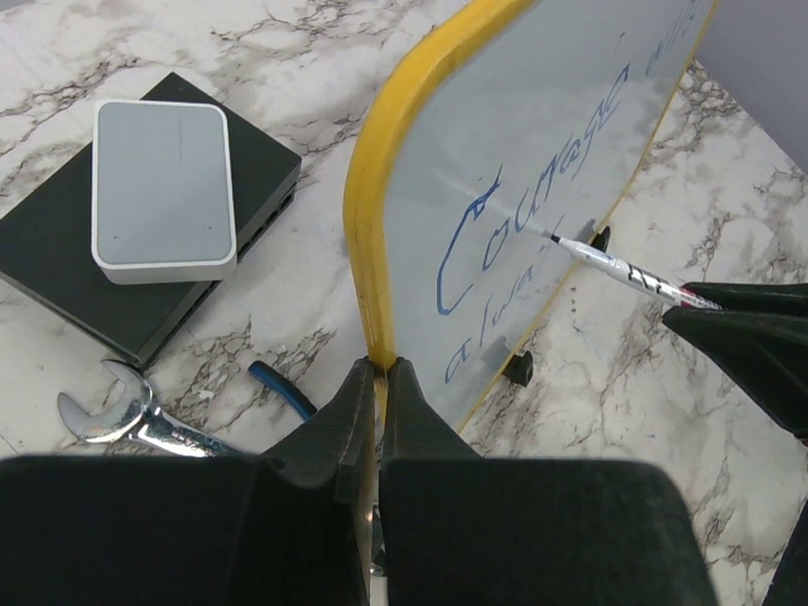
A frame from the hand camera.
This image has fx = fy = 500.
With y measured upward from the image's bottom edge, which of the metal wrench at [135, 419] or the marker at [624, 272] comes first when sorting by y descending? Answer: The marker
Filling the blank in 'the metal wrench at [135, 419] is to the ___ of the marker at [624, 272]', which word makes it false, right or left? Answer: Right
Suppose the wrist-camera picture is spun 180 degrees. Of the metal wrench at [135, 419] or the marker at [624, 272], which ends up closer to the image's bottom? Answer: The marker
If this photo were turned upside down, would the marker at [624, 272] show up to the left or right of the metal wrench at [135, 419]? Answer: Left
